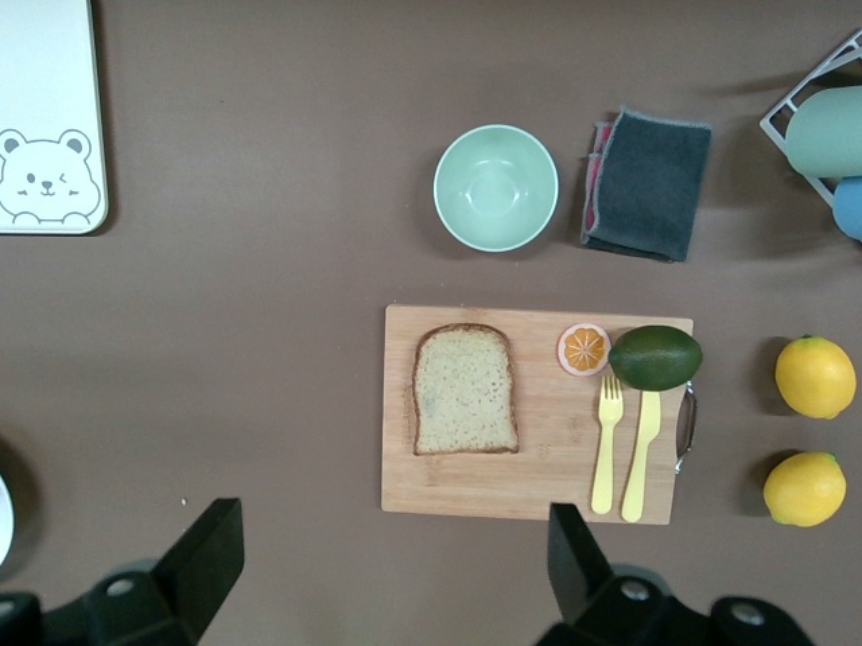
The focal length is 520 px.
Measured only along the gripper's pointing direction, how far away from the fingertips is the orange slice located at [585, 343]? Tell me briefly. The orange slice located at [585, 343]: 39.2 centimetres.
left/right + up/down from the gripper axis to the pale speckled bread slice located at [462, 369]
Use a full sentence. The gripper should go 4.5 centimetres to the right and 3.5 centimetres down.
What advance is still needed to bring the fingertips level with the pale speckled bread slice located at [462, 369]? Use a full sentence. The pale speckled bread slice located at [462, 369] is 40.4 centimetres ahead.
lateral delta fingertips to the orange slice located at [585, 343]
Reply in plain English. For the orange slice located at [585, 343]: 17.5 centimetres to the right.
